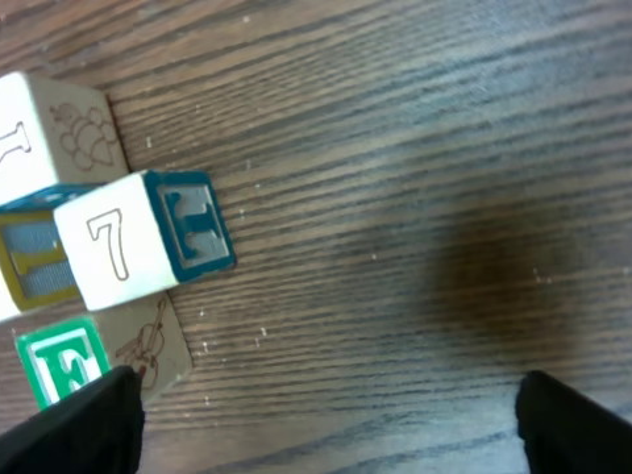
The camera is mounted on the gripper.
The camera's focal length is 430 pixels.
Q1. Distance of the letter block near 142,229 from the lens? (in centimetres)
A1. 10.4 centimetres.

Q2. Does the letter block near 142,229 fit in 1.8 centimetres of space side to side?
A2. No.

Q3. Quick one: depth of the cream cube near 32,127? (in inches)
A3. 4.3 inches.

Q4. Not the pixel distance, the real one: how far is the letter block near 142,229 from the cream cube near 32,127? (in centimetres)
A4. 4.2 centimetres.

